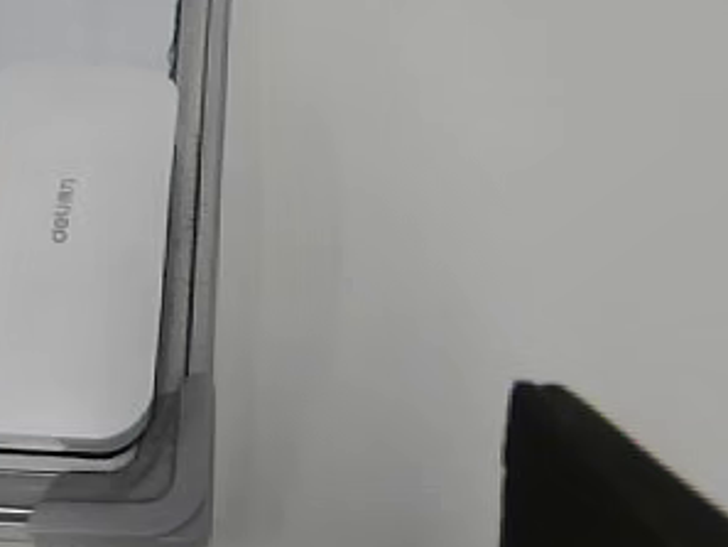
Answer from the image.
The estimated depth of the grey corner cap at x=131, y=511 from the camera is 31.4 centimeters.
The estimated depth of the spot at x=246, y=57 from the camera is 42.4 centimeters.
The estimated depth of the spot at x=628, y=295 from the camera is 39.2 centimeters.
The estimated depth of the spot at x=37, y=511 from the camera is 31.3 centimeters.
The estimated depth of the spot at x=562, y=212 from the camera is 40.7 centimeters.
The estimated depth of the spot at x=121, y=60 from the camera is 41.0 centimeters.
